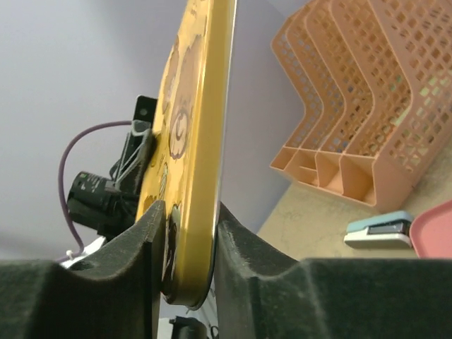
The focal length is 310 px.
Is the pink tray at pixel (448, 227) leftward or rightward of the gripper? The pink tray at pixel (448, 227)? right.
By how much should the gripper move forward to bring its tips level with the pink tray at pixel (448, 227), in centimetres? Estimated 11.7 centimetres.
